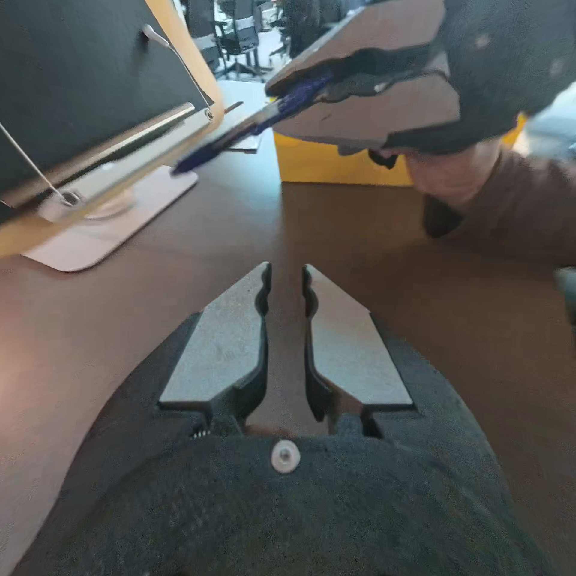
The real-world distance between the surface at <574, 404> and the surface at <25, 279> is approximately 0.500 m.
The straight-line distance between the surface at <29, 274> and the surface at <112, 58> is 0.235 m.
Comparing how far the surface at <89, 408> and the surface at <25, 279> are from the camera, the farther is the surface at <25, 279>.
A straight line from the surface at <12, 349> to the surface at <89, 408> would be 0.102 m long.
